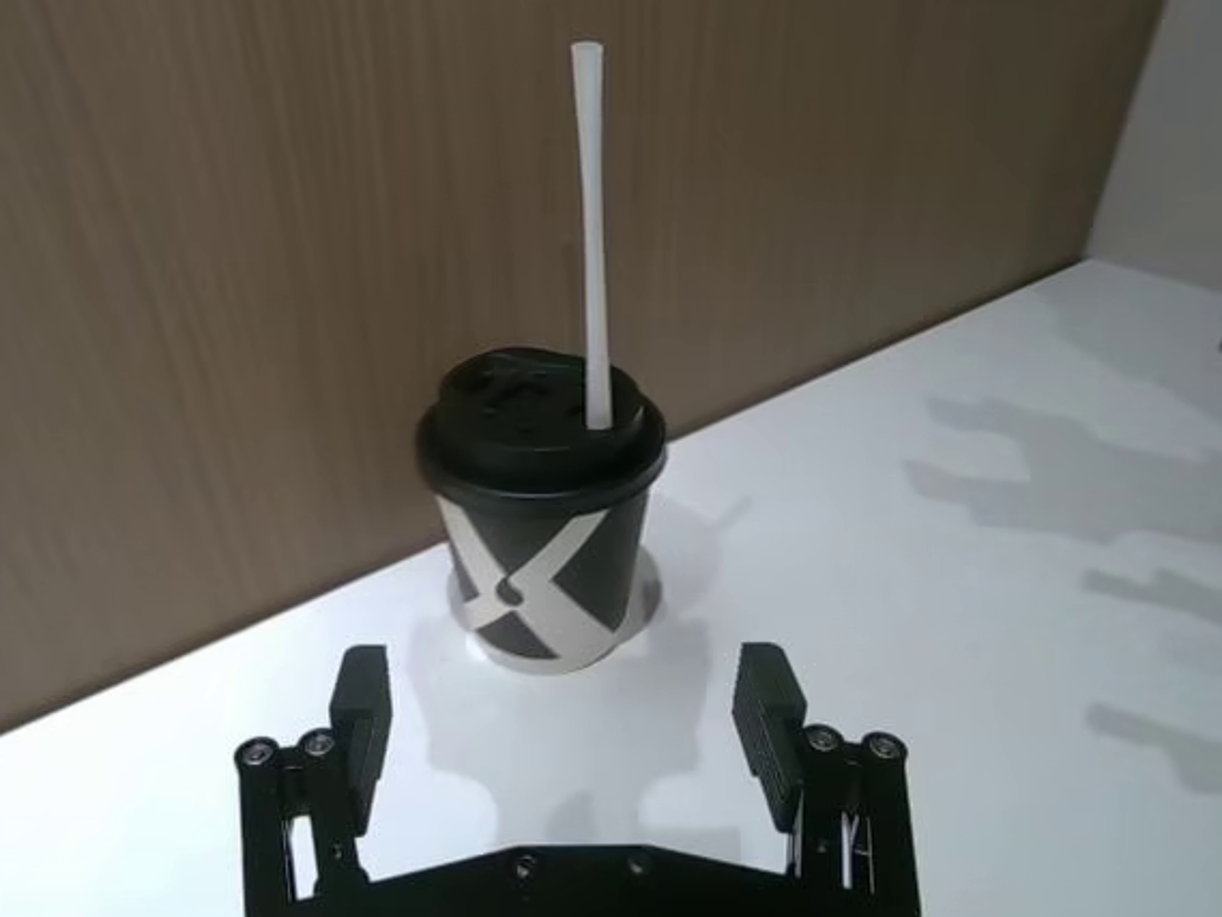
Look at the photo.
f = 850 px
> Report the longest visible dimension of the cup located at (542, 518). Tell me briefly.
The estimate for the length of the cup located at (542, 518) is 11.5 centimeters.
